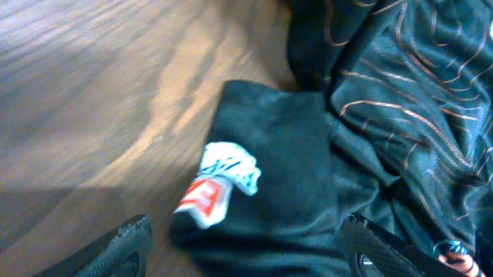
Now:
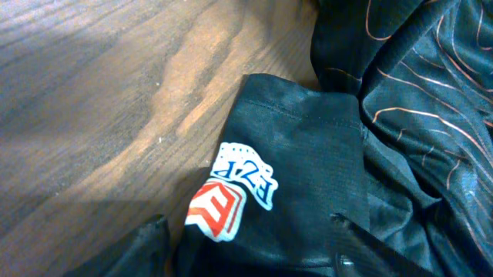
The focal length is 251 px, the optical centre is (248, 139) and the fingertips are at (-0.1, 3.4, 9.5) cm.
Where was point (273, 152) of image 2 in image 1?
[253, 146]
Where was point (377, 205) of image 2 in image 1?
[348, 186]
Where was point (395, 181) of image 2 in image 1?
[361, 165]
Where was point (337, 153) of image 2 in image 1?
[307, 144]
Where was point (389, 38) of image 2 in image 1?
[347, 43]
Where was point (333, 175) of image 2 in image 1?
[305, 162]
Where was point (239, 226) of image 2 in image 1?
[227, 210]
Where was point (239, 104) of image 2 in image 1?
[221, 107]
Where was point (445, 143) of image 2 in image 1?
[408, 130]
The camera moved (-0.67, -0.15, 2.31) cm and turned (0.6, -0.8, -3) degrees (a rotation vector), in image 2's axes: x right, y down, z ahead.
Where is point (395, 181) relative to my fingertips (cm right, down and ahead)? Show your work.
In image 1: (361, 165)
Lens distortion: small
Without the rotation = (361, 165) rotated by (-0.6, 0.8, 3) degrees = (364, 174)
Disparity in x = 364 - 395 = -31 px
Pixels from centre = 364 - 248 = 116 px
Depth = (focal length * move right - pixels from centre * move ahead) / disparity = (251 * (-0.67) - 116 * 2.31) / (-31) = (-168.17 - 267.96) / (-31) = -436.13 / (-31) = 14.1 cm
Right of the camera = (x - centre x) * depth / focal length = (395 - 248) * 14.1 / 251 = 8.3 cm
Down from the camera = (y - centre y) * depth / focal length = (181 - 139) * 14.1 / 251 = 2.4 cm
From the fingertips = (right, down, depth) - fingertips = (8.3, 2.4, 14.1) - (-0.1, 3.4, 9.5) = (8.4, -1.0, 4.6) cm
Between the fingers? no
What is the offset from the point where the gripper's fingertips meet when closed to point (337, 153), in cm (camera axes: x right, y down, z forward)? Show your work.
In image 1: (307, 144)
Lens distortion: small
Without the rotation = (307, 144) rotated by (-0.6, 0.8, 3) degrees = (310, 150)
Disparity in x = 310 - 337 = -27 px
Pixels from centre = 310 - 248 = 62 px
Depth = (focal length * move right - pixels from centre * move ahead) / disparity = (251 * (-0.67) - 62 * 2.31) / (-27) = (-168.17 - 143.22) / (-27) = -311.39 / (-27) = 11.5 cm
Right of the camera = (x - centre x) * depth / focal length = (337 - 248) * 11.5 / 251 = 4.1 cm
Down from the camera = (y - centre y) * depth / focal length = (153 - 139) * 11.5 / 251 = 0.6 cm
From the fingertips = (right, down, depth) - fingertips = (4.1, 0.6, 11.5) - (-0.1, 3.4, 9.5) = (4.2, -2.8, 2.0) cm
Between the fingers? no
